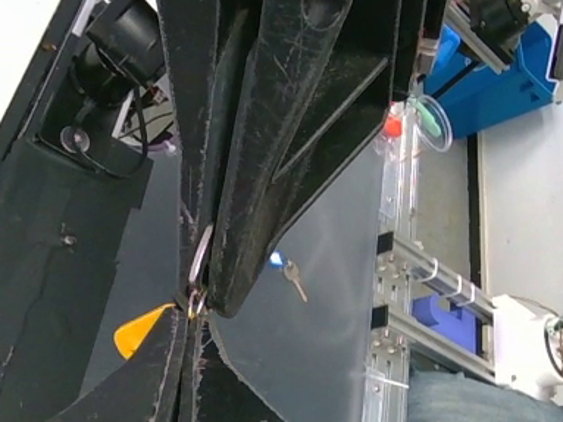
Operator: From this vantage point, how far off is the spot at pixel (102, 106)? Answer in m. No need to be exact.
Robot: The spot at pixel (102, 106) lies at roughly 0.60 m from the camera.
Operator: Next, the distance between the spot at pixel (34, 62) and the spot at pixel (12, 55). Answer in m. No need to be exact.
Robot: The direct distance between the spot at pixel (34, 62) and the spot at pixel (12, 55) works out to 0.02 m.
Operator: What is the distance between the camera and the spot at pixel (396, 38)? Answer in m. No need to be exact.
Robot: Along the camera's viewing axis, the spot at pixel (396, 38) is 0.15 m out.
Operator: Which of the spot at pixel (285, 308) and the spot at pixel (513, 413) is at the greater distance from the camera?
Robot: Of the pair the spot at pixel (285, 308) and the spot at pixel (513, 413), the one farther out is the spot at pixel (513, 413).
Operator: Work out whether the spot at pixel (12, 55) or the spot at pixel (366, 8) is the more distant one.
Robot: Out of the spot at pixel (12, 55) and the spot at pixel (366, 8), the one further from the camera is the spot at pixel (12, 55).
